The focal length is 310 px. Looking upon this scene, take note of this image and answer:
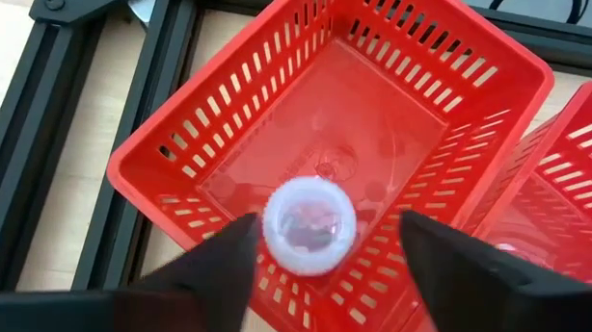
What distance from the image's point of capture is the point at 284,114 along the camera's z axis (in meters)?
0.176

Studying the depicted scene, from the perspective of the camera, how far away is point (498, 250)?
0.235 feet

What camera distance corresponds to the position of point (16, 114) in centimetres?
15.1

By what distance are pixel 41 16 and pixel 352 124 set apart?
170 mm

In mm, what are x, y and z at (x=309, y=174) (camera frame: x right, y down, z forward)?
(8, 5, 169)

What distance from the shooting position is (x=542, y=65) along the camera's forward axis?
12.6cm

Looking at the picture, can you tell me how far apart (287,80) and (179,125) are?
0.073m

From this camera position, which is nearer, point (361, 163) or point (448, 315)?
point (448, 315)

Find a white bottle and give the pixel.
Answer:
(309, 224)

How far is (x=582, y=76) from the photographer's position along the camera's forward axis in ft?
0.645

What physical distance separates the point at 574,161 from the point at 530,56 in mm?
70

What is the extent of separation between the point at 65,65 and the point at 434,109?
202mm

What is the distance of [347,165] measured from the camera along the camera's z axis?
0.172m

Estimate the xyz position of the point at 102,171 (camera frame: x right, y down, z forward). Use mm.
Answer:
(-102, 3, 165)

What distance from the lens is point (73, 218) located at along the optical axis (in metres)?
0.158

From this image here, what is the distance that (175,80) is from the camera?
0.165 m

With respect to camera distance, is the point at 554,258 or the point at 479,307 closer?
the point at 479,307

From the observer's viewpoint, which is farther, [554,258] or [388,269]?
[554,258]
